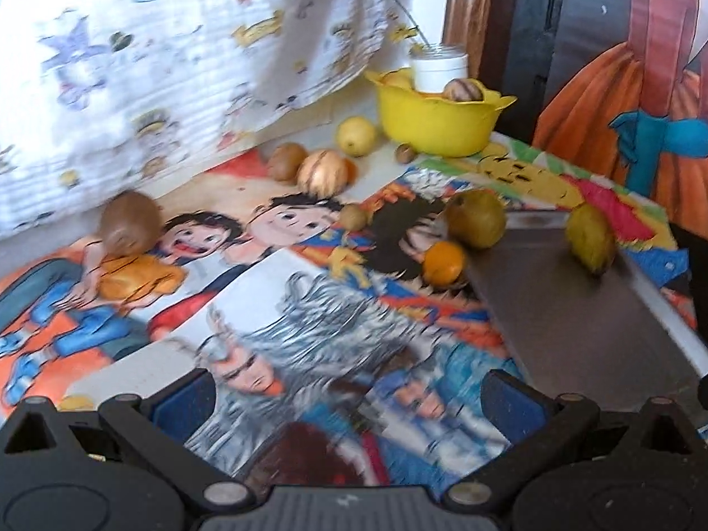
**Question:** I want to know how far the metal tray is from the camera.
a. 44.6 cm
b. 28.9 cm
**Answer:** b

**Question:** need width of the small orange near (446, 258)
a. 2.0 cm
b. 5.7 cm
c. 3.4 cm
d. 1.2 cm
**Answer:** c

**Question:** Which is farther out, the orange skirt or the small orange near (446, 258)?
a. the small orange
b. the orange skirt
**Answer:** b

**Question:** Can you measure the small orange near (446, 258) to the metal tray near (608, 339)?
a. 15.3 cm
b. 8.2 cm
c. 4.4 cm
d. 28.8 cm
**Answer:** a

